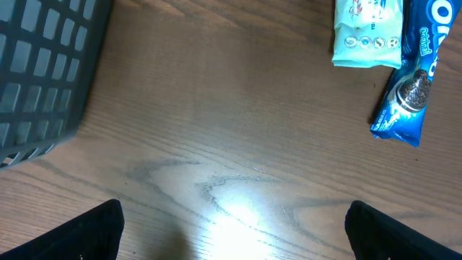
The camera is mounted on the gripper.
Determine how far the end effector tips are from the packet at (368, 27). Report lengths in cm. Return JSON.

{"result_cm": 26.8}

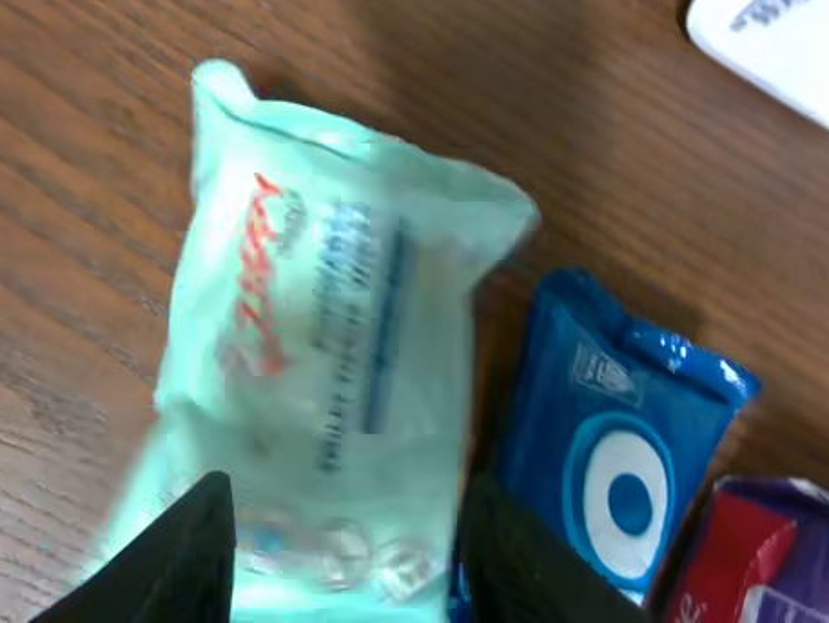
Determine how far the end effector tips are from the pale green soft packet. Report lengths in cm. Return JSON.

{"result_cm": 3.1}

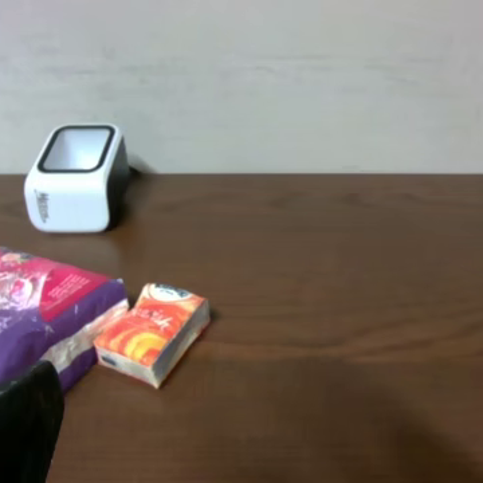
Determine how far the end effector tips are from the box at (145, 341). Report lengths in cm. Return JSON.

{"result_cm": 21.9}

